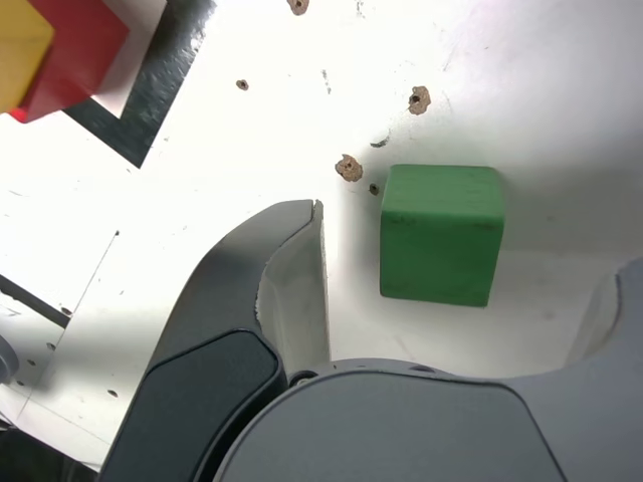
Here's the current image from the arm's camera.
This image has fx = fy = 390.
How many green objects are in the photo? There is one green object.
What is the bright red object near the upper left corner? It is a red block, only partly in view.
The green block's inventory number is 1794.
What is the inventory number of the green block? 1794
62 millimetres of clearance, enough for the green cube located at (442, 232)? yes
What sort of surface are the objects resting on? A worn white tabletop
